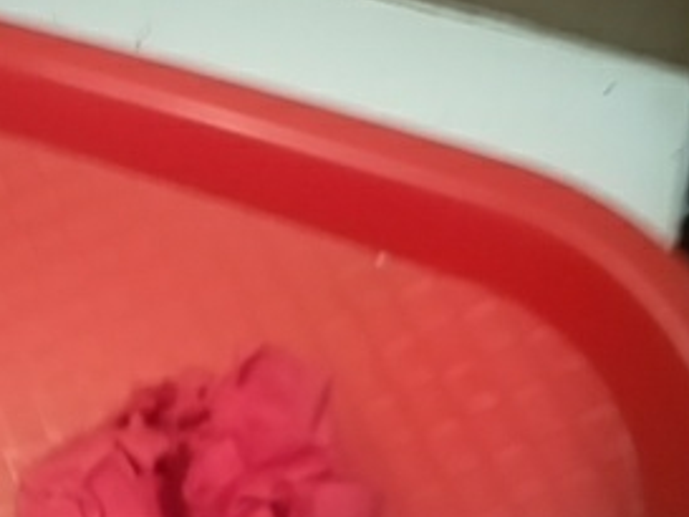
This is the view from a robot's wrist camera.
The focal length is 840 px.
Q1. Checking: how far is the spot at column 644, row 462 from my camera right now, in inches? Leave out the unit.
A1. 5.8

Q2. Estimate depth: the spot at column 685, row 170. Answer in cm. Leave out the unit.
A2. 18.4

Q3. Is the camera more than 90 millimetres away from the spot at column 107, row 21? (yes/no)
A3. yes

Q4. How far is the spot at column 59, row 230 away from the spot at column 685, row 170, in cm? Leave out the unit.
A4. 12.5

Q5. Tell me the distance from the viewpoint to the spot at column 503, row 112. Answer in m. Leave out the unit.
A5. 0.185

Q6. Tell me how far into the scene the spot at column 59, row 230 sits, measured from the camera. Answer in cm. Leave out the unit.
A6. 15.7

